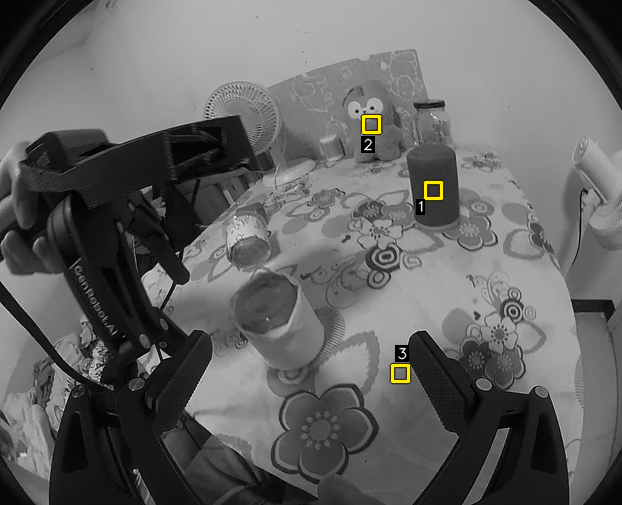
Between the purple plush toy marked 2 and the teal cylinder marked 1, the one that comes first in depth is the teal cylinder.
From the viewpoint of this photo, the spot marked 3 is 7 inches away.
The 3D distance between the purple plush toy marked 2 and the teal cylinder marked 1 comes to 13 inches.
